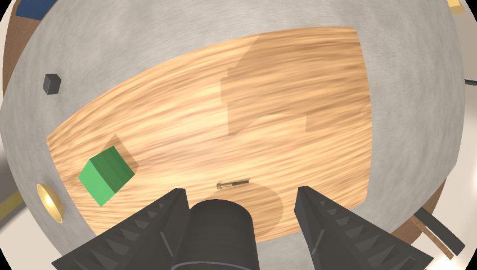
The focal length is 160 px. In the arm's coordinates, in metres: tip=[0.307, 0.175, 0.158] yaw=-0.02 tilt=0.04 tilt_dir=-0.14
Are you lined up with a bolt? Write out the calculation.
Bolt: at (229, 184)
Spot straight below the gripper: (237, 152)
Gap right in the picture ≈ -0.008 m
Gap up in the picture ≈ -0.034 m
Picture right, in the arm's axes = (cos(yaw), sin(yaw)) = (cos(-0.02), sin(-0.02)) = (1.000, -0.020)
Picture up, in the arm's axes = (-sin(yaw), cos(yaw)) = (0.020, 1.000)
Move = gap right × picture right + gap up × picture up = -0.008 × (1.000, -0.020) + (-0.034) × (0.020, 1.000) = (-0.009, -0.034) m
Goal = tip + move = (0.307, 0.175) + (-0.009, -0.034) = (0.298, 0.141) m
Distance to move = √((-0.009)² + (-0.034)²) = 0.035 m
Lined up (within 0.02 m)? 0.035 ≥ 0.02, so no
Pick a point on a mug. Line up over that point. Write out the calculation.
Mug: at (217, 238)
Spot straight below the gripper: (237, 152)
Gap right in the picture ≈ -0.020 m
Gap up in the picture ≈ -0.056 m
Picture right, in the arm's axes = (cos(yaw), sin(yaw)) = (cos(-0.02), sin(-0.02)) = (1.000, -0.020)
Picture up, in the arm's axes = (-sin(yaw), cos(yaw)) = (0.020, 1.000)
Move = gap right × picture right + gap up × picture up = -0.020 × (1.000, -0.020) + (-0.056) × (0.020, 1.000) = (-0.021, -0.056) m
Goal = tip + move = (0.307, 0.175) + (-0.021, -0.056) = (0.286, 0.119) m
Distance to move = √((-0.021)² + (-0.056)²) = 0.060 m
Lined up already (within 0.02 m)? 0.060 ≥ 0.02, so no
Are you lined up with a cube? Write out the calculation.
Cube: at (105, 175)
Spot straight below the gripper: (237, 152)
Gap right in the picture ≈ -0.132 m
Gap up in the picture ≈ -0.011 m
Picture right, in the arm's axes = (cos(yaw), sin(yaw)) = (cos(-0.02), sin(-0.02)) = (1.000, -0.020)
Picture up, in the arm's axes = (-sin(yaw), cos(yaw)) = (0.020, 1.000)
Move = gap right × picture right + gap up × picture up = -0.132 × (1.000, -0.020) + (-0.011) × (0.020, 1.000) = (-0.132, -0.008) m
Goal = tip + move = (0.307, 0.175) + (-0.132, -0.008) = (0.175, 0.167) m
Distance to move = √((-0.132)² + (-0.008)²) = 0.132 m
Lined up (within 0.02 m)? 0.132 ≥ 0.02, so no
